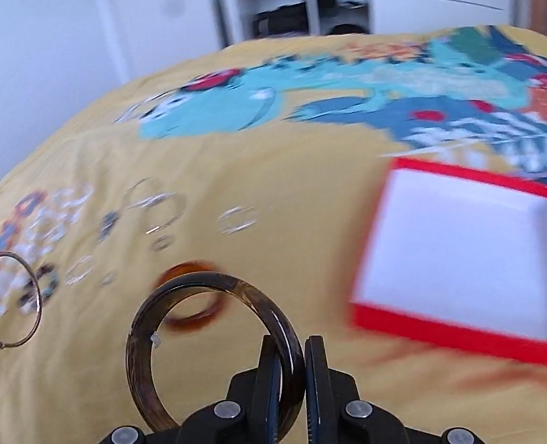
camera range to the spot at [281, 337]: 10.7 centimeters
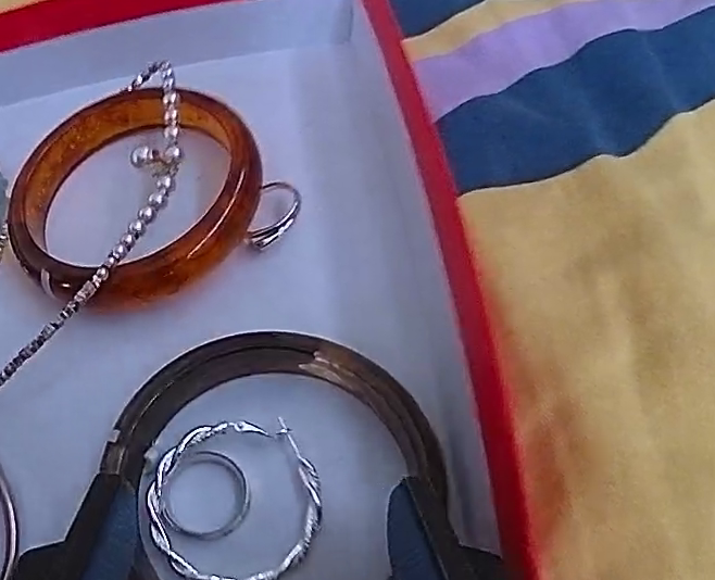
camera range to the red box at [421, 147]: 15.6 centimeters
